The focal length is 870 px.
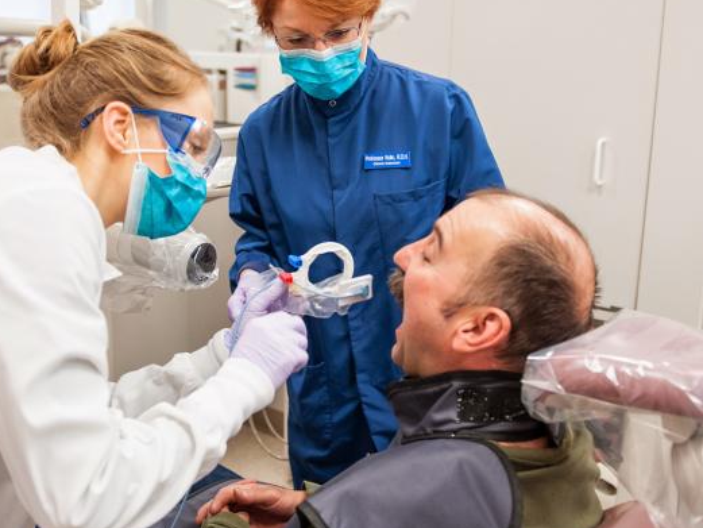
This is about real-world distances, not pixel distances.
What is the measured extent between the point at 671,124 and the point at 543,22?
16.7 inches

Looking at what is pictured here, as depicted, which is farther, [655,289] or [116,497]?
[655,289]

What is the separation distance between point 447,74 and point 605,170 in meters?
0.53

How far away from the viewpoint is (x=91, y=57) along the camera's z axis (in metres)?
1.16

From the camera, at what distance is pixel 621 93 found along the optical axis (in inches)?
89.3

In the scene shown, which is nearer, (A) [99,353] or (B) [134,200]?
(A) [99,353]

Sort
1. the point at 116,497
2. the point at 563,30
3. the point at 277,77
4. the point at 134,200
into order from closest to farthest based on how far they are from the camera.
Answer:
the point at 116,497
the point at 134,200
the point at 563,30
the point at 277,77

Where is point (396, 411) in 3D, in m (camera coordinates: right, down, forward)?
(0.06, 0.20, 1.21)

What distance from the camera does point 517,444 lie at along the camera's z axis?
3.74 feet

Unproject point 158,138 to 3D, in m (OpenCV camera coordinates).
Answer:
(-0.27, -0.17, 1.19)

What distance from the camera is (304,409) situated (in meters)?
1.79

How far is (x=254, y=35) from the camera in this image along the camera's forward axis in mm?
3339

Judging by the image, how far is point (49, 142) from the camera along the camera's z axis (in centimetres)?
118

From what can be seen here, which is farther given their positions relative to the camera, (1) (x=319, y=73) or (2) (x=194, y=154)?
(1) (x=319, y=73)

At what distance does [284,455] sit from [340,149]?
1686 millimetres

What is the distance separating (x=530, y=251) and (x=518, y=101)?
137 centimetres

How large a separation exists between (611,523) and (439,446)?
0.70 feet

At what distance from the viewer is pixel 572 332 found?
1170mm

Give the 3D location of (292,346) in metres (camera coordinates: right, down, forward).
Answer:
(-0.08, 0.11, 1.22)

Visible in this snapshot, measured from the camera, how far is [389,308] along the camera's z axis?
68.2 inches

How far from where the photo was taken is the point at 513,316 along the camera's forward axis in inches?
45.2

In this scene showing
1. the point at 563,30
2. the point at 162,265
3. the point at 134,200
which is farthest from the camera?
the point at 563,30

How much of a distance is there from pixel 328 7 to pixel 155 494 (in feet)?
3.16
